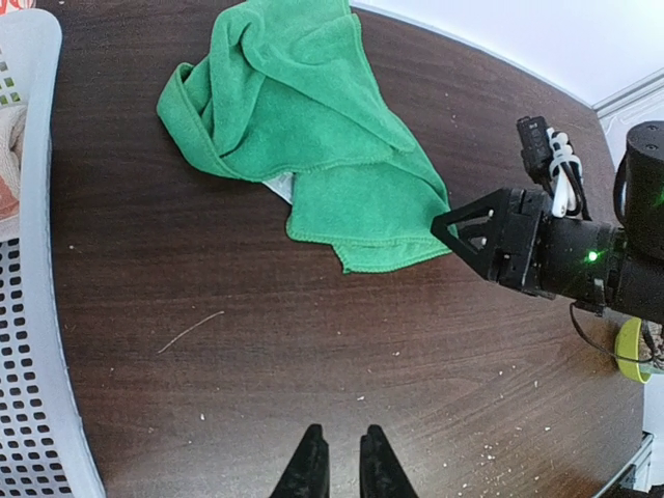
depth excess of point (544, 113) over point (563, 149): 9.3 inches
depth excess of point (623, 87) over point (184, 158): 10.3 inches
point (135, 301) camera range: 8.3 inches
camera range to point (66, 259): 7.7 inches
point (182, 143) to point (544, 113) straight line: 20.1 inches
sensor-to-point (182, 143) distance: 8.9 inches
